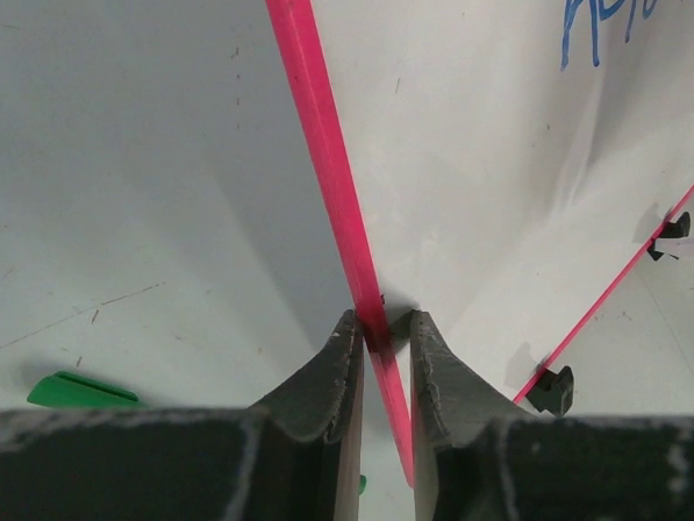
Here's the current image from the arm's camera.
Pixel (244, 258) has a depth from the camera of 25 centimetres.
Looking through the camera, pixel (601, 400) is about 29 centimetres away.
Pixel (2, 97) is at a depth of 24 centimetres.
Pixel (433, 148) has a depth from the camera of 12 centimetres.
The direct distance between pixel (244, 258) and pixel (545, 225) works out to 14 centimetres.
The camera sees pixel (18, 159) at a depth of 24 centimetres.
